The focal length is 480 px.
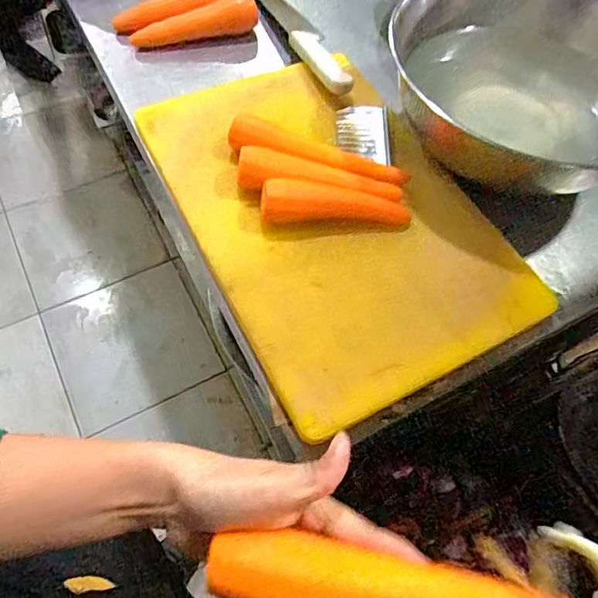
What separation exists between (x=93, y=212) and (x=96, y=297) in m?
0.316

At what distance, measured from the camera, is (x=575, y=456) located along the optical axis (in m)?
1.084

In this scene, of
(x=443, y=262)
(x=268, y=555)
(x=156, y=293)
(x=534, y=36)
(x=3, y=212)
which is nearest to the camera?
(x=268, y=555)

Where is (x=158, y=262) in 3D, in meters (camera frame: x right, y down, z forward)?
(-0.426, -0.112, 1.467)

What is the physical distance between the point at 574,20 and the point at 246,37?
0.435 meters

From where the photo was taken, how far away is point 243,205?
54.0 centimetres

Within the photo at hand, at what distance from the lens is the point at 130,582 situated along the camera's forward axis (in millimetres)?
439

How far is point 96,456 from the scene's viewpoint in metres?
0.290

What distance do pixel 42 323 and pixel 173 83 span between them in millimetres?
1052

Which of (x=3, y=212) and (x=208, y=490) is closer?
(x=208, y=490)

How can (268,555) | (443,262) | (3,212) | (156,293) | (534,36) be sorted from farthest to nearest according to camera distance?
(3,212), (156,293), (534,36), (443,262), (268,555)

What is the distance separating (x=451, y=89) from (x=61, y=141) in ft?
4.984

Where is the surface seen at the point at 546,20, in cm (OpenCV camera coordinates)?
(30.5, -34.3, 59.3)

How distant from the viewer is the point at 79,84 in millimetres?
1611

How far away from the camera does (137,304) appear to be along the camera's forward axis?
1460 mm

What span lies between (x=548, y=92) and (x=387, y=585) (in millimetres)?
607

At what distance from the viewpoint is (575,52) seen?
1.930 ft

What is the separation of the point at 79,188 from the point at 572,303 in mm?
1566

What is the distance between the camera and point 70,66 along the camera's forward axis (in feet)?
5.154

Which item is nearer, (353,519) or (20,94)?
(353,519)

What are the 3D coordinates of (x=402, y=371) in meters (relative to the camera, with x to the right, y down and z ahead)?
(0.097, 0.068, 0.452)

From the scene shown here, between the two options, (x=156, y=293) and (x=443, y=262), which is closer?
(x=443, y=262)

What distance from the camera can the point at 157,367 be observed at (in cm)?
139.2
